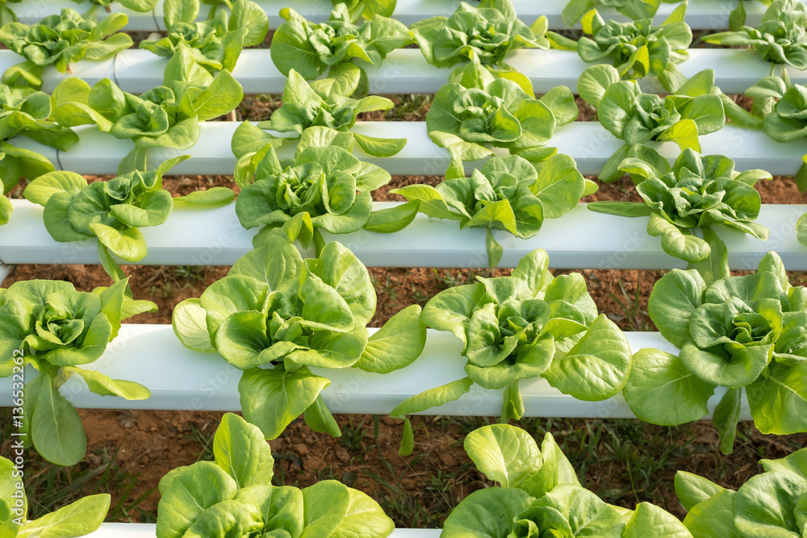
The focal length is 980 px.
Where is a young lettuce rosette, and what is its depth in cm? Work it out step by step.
Pixel: (294, 330)
Edge pixels: (173, 325), (425, 335)
Apparent span = sqrt((425 - 173)^2 + (335 - 325)^2) = 252 px
Actual span: about 24.0 cm
Distance from the camera = focal length * actual span / apparent span = 980 * 24.0 / 252 = 93.3 cm
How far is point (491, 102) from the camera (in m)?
1.133
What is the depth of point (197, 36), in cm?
125.3
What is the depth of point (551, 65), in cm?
128.0
